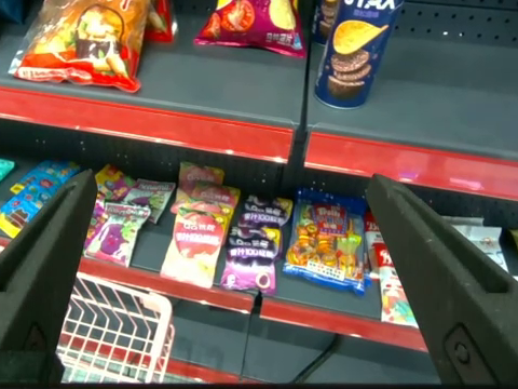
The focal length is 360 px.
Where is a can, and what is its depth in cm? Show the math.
Position in the image: (365, 19)
Edge pixels: (328, 38), (382, 58)
Size in pixels = sqrt((382 - 328)^2 + (58 - 38)^2) = 58 px
True size: about 6.3 cm
Depth = focal length * true size / size in pixels = 360 * 6.3 / 58 = 39.1 cm
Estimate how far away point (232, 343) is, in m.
1.05
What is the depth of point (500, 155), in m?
0.38
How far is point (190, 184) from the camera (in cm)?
88.0
